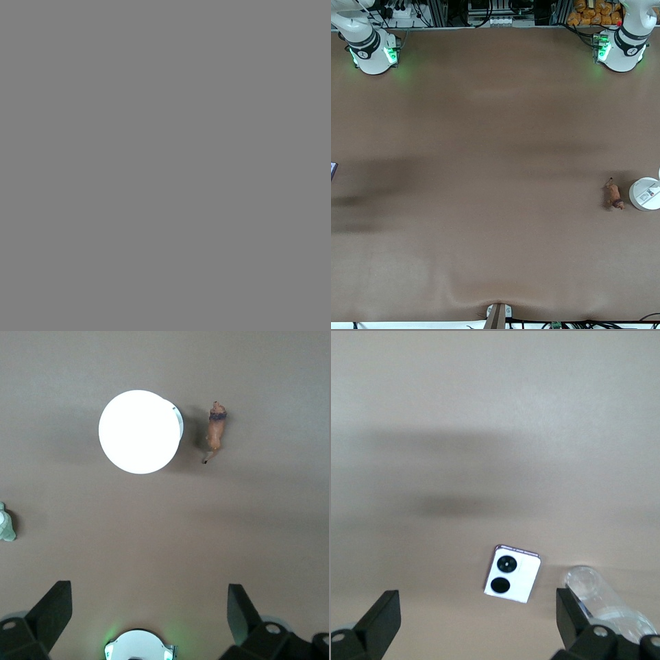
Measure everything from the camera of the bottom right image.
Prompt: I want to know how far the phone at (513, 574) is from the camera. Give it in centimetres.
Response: Approximately 43.0 centimetres

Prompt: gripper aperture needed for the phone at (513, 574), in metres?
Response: Approximately 0.075 metres

